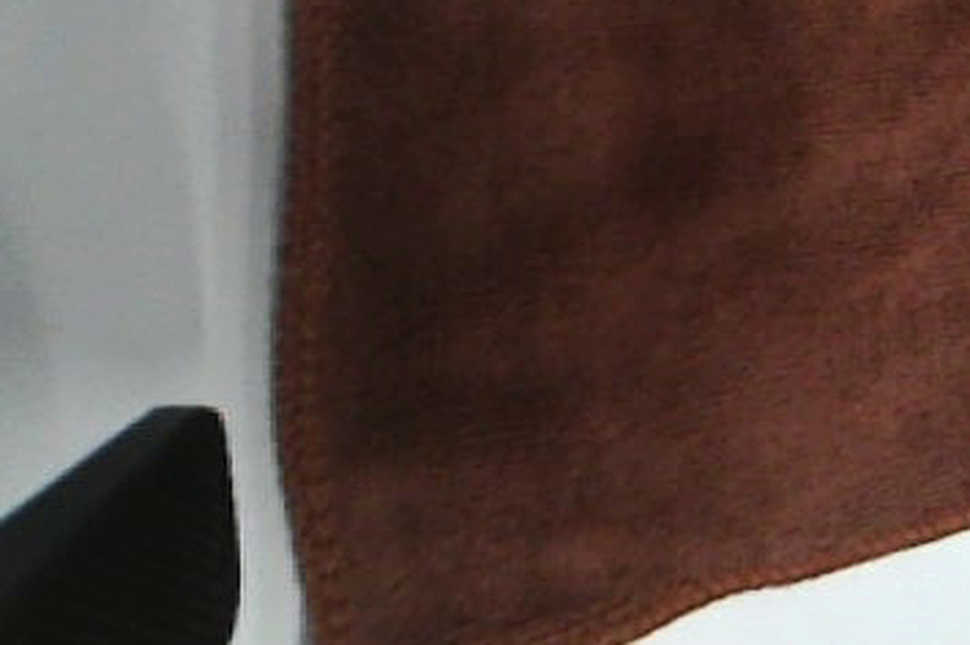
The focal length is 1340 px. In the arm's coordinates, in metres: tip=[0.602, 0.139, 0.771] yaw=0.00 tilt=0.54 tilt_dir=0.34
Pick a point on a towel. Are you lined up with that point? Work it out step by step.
Towel: pixel (875, 39)
Where the gripper would land: (474, 359)
Gap right in the image ≈ 0.059 m
Gap up in the image ≈ 0.034 m
Image right, in the arm's axes = (cos(yaw), sin(yaw)) = (cos(0.00), sin(0.00)) = (1.000, 0.000)
Image up, in the arm's axes = (-sin(yaw), cos(yaw)) = (0.000, 1.000)
Move = gap right · image right + gap up · image up = 0.059 · (1.000, 0.000) + 0.034 · (0.000, 1.000) = (0.059, 0.034) m
Target = tip + move = (0.602, 0.139) + (0.059, 0.034) = (0.661, 0.173) m
Length of the move = √(0.059² + 0.034²) = 0.068 m
Lined up (within 0.02 m)? 0.068 ≥ 0.02, so no
